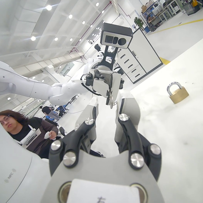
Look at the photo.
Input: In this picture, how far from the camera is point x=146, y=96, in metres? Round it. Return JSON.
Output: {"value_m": 0.40}
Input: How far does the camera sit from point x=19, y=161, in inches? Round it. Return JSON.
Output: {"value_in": 11}
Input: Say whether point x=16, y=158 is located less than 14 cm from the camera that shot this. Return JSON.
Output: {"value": false}
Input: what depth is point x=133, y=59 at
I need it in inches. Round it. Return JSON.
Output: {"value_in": 84}
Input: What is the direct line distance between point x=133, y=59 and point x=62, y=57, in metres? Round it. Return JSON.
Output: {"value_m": 4.88}
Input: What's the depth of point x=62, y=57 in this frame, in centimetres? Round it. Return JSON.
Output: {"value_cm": 543}
